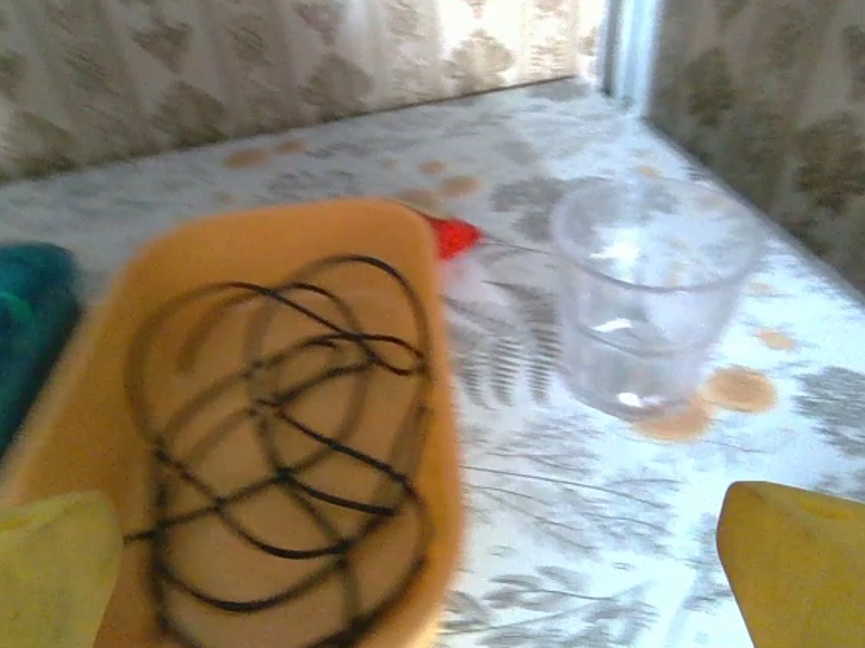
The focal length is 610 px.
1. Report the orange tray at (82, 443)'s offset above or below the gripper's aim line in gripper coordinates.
3.9 inches down.
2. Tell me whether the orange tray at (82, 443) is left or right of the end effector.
Left.
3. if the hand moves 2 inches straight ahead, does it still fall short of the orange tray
Yes.
